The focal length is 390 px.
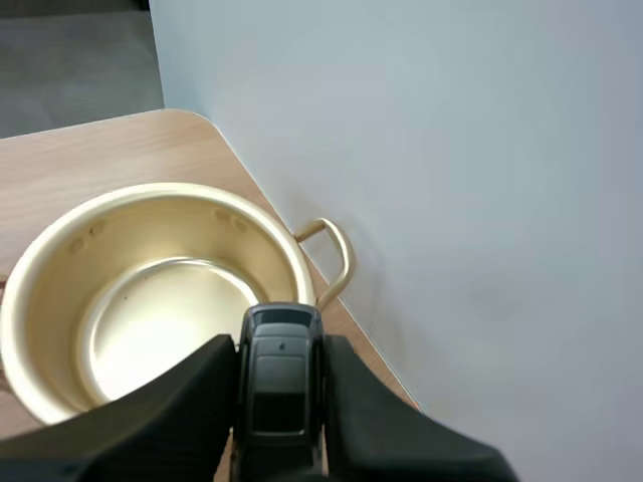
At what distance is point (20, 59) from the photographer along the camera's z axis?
58.86 inches

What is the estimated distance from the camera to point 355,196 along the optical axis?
0.836 feet

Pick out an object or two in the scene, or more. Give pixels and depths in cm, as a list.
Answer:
- car (279, 393): 10.0 cm

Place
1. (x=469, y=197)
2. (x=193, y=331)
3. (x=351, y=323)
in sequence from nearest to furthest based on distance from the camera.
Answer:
(x=469, y=197) → (x=193, y=331) → (x=351, y=323)

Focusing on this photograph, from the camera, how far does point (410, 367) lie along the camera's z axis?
0.276 meters

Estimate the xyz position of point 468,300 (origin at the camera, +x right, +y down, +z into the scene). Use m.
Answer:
(0.077, 0.030, 0.206)

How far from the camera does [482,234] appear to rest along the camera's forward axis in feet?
0.598

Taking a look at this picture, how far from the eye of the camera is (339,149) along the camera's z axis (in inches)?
9.79

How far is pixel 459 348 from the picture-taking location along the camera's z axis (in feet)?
0.744

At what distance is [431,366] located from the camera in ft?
0.839

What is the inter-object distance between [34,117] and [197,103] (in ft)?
4.304

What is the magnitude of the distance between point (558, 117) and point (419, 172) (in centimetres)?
7.3

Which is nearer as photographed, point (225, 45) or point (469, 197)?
point (469, 197)

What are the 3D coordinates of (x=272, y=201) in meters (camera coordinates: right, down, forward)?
(-0.047, -0.040, 0.361)

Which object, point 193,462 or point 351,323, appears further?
point 351,323

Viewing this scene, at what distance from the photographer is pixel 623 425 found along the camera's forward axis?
161 mm

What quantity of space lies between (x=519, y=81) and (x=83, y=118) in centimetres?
162.5
